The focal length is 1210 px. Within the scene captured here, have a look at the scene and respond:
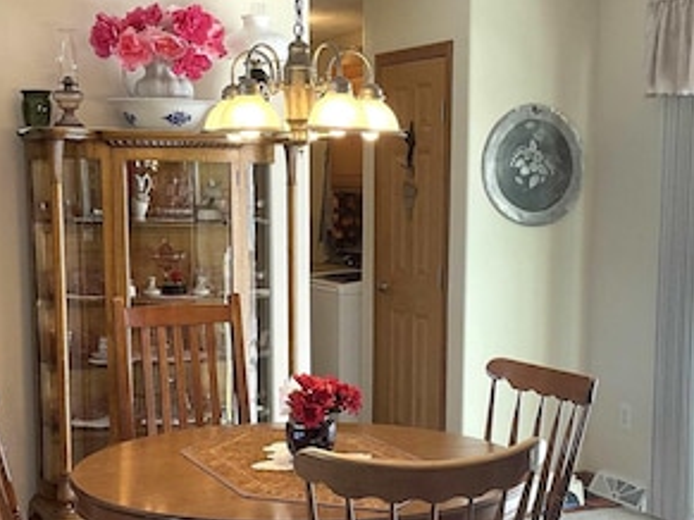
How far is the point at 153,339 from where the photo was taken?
4.77 metres

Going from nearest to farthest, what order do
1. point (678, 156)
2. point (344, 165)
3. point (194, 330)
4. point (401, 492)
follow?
1. point (401, 492)
2. point (194, 330)
3. point (678, 156)
4. point (344, 165)

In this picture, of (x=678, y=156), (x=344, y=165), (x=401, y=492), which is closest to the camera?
(x=401, y=492)

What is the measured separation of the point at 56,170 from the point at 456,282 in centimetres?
193

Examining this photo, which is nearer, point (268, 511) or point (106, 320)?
point (268, 511)

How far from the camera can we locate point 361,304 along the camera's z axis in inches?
257

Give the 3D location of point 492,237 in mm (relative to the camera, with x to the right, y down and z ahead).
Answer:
(659, -101, 5474)

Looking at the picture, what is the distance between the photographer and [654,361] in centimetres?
525

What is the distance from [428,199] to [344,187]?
1.78 metres

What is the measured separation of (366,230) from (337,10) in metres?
1.33

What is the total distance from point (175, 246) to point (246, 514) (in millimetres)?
2200

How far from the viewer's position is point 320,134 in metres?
3.05

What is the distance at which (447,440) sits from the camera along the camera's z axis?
3.50 metres

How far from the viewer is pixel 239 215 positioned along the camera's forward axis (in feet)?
15.6

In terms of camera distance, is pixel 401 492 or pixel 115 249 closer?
pixel 401 492

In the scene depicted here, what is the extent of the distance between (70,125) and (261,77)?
1.51m

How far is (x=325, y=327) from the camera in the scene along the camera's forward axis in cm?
669

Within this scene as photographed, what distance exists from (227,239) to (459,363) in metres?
1.34

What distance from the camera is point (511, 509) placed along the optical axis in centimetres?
419

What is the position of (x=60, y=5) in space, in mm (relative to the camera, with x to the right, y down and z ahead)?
(-1086, -962, 4730)

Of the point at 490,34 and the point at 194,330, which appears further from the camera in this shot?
the point at 490,34

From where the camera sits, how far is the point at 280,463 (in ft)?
10.2

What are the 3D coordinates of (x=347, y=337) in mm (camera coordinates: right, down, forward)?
(1, 421, 6546)
